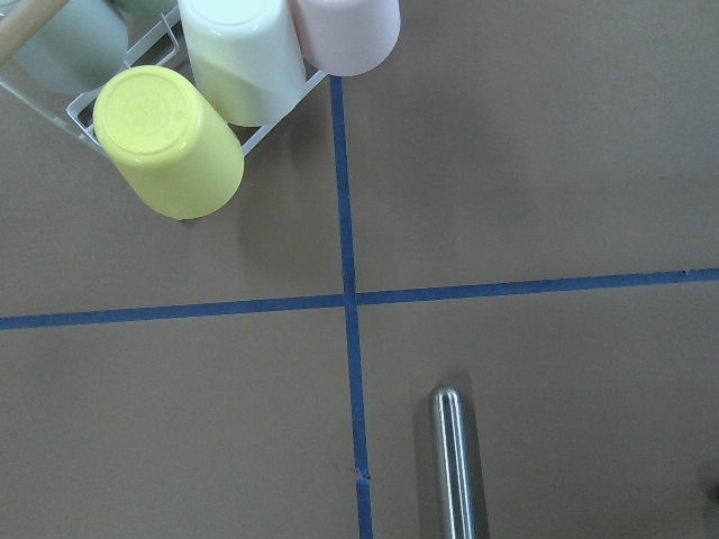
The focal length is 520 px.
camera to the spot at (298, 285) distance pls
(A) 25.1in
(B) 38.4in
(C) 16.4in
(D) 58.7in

C

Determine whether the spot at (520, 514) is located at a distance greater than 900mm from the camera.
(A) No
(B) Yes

A

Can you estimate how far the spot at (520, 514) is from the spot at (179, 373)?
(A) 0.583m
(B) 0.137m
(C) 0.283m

C

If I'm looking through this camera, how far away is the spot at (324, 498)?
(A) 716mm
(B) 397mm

B

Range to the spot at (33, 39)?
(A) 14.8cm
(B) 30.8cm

B

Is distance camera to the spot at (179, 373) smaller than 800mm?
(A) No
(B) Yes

B

